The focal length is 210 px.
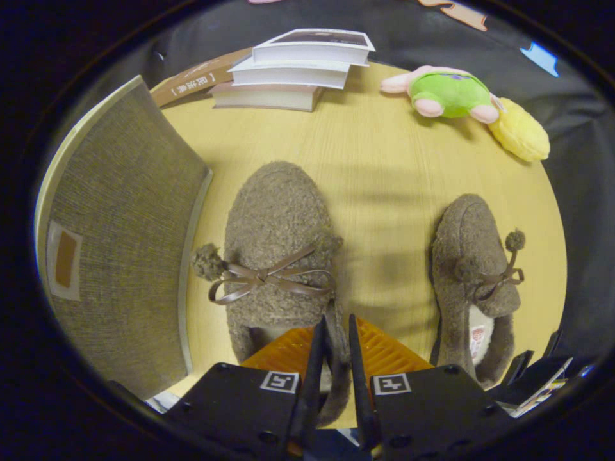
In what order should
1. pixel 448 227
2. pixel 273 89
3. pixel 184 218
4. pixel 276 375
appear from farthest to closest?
1. pixel 273 89
2. pixel 184 218
3. pixel 448 227
4. pixel 276 375

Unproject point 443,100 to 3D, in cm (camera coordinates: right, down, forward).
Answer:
(18.0, -22.4, 19.7)

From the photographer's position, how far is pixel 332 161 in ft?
0.750

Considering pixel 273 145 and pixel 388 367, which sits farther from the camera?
pixel 273 145

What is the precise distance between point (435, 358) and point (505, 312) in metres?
0.091

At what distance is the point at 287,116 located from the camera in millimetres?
255

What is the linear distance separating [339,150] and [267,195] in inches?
5.31

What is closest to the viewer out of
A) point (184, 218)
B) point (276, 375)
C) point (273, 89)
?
point (276, 375)

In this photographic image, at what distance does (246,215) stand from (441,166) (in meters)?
0.254

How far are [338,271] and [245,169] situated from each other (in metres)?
0.162

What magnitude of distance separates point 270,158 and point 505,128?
1.367ft

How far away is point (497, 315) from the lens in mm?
92

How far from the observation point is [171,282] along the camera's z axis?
0.547 feet

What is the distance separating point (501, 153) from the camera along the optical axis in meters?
0.251

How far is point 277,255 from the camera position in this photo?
4.85 inches

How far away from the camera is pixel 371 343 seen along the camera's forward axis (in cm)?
9.8

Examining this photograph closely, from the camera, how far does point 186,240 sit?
0.638 ft

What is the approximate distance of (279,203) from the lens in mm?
144

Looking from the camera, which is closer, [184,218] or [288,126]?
[184,218]

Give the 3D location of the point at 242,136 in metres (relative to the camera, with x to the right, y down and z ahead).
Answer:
(-0.092, -0.141, 0.244)

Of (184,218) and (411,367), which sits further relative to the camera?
(184,218)

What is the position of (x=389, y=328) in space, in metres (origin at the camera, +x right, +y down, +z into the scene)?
(0.072, 0.105, 0.164)

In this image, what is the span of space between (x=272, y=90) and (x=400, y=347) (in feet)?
1.113
